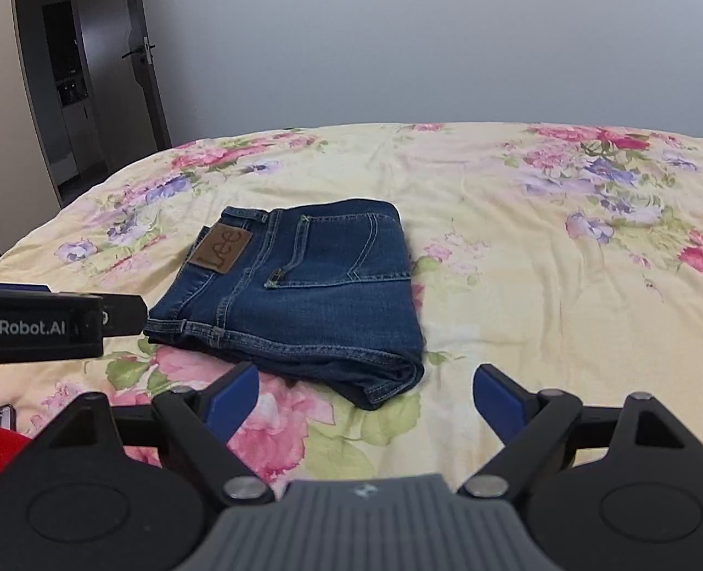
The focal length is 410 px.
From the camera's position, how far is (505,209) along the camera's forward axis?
20.40 inches

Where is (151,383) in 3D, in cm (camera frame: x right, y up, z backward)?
(-18.0, -8.9, -33.1)

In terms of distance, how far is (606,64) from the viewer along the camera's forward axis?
4.657ft

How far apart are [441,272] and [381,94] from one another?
1716 millimetres

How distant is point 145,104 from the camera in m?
1.981

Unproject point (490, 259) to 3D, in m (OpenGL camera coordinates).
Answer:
(0.156, 0.029, -0.442)

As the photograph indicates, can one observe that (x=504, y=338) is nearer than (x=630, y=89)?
Yes

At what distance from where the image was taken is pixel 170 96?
87.78 inches

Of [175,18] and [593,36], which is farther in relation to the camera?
[175,18]

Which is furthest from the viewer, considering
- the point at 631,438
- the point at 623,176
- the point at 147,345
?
the point at 623,176

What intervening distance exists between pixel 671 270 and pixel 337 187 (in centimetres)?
49.3

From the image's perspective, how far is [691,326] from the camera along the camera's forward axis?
29.2 centimetres

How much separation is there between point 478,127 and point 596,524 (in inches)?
35.38

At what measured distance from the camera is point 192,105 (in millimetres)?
2221

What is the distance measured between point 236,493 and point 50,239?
78.6 cm

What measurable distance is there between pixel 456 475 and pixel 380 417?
7.4 cm

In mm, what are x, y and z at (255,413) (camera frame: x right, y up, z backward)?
(-75, -100, -304)

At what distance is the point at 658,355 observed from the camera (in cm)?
28.0

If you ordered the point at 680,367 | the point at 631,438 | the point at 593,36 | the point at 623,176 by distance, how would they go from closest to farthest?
the point at 631,438 < the point at 680,367 < the point at 623,176 < the point at 593,36

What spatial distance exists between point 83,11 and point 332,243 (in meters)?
2.801

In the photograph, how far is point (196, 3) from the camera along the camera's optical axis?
1823 mm

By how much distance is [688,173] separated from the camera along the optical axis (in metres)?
0.520
